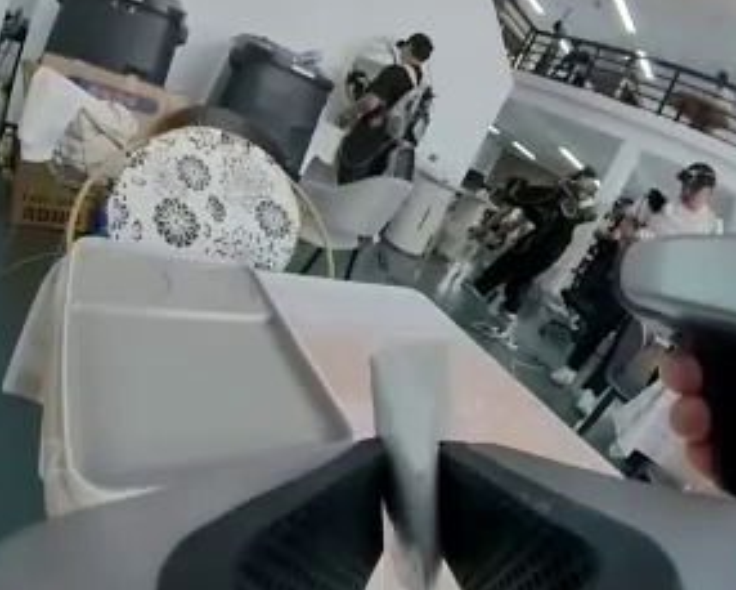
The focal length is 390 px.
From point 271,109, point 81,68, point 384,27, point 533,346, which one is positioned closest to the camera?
point 81,68

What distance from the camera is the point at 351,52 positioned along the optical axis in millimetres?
2547

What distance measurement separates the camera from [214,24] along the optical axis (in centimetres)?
197.7

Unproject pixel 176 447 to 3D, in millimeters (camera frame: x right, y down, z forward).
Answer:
(-140, 112, 266)

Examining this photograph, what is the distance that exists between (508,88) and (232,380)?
4341mm

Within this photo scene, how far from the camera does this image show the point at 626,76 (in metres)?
4.530

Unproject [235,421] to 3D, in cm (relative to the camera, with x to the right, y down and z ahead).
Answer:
(-11.0, 10.5, 31.3)

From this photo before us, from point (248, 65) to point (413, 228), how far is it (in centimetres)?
202.5

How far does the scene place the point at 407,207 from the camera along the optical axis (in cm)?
333.1

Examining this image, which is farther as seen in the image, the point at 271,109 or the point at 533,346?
the point at 533,346

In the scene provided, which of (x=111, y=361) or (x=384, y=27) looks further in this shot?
(x=384, y=27)

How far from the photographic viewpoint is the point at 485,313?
3408mm

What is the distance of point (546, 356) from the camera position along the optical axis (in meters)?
3.075

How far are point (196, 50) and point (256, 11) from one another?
447mm

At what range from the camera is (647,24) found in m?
4.417

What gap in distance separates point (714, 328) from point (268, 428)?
314 mm

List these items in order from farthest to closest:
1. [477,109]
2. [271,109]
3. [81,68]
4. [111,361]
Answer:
[477,109] → [271,109] → [81,68] → [111,361]

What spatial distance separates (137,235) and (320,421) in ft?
1.858

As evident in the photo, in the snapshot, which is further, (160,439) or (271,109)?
(271,109)

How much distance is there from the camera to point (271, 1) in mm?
2057

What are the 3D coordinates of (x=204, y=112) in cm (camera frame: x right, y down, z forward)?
(-72.4, -78.2, 153.2)

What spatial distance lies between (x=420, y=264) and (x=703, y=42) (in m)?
5.704

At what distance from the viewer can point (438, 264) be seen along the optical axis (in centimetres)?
407.6
